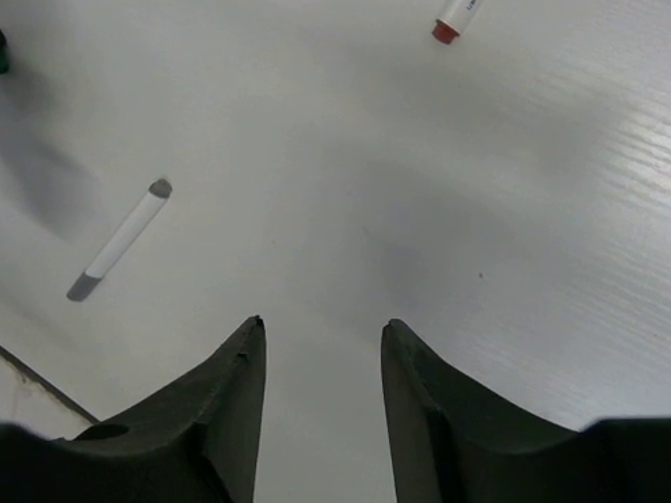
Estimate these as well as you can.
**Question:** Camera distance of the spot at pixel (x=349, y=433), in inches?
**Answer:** 12.3 in

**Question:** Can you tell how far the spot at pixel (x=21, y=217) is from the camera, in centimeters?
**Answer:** 39.2 cm

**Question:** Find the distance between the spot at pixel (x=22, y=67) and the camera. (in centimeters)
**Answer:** 36.2 cm

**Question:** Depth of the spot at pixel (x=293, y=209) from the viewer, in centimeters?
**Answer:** 29.8 cm

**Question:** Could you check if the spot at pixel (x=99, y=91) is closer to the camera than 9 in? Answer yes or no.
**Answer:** no

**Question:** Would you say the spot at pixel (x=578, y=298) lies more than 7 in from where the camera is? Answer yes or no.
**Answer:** yes

